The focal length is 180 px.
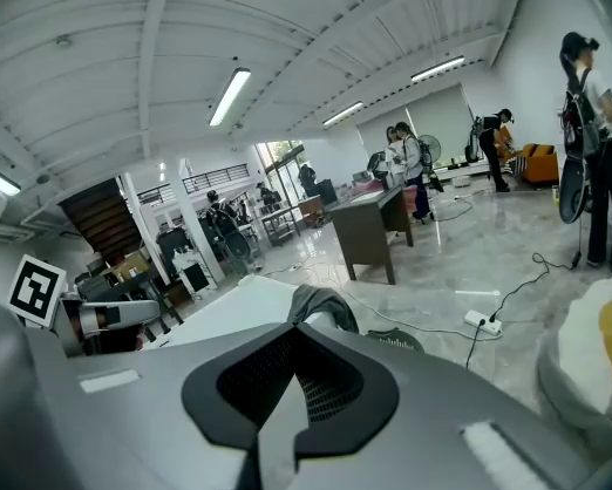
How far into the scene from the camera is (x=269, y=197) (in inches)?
219.83

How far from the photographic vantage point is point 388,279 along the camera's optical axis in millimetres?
1447

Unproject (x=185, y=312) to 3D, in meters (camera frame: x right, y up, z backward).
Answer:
(-1.791, -1.032, -2.265)

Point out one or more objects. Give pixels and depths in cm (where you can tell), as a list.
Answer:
- cloth [321, 303]: 64.9 cm
- basket [399, 342]

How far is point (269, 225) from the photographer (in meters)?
4.340

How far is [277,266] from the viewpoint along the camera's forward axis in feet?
9.314

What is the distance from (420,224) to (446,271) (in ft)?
4.141

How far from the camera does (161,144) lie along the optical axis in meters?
2.369

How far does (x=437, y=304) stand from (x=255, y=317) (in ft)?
4.032

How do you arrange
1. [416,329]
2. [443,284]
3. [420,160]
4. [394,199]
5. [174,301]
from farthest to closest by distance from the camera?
[174,301] → [420,160] → [394,199] → [443,284] → [416,329]

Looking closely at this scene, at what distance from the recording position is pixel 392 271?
4.584ft

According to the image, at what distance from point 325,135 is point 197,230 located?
4.780 meters

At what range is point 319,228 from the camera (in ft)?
14.087

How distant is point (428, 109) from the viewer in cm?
341.8

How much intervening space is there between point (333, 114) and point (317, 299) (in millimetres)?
4936

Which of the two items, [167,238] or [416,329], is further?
[167,238]

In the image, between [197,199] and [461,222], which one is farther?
[197,199]

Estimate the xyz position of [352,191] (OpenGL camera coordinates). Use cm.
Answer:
(146.6, 167.3, -535.6)
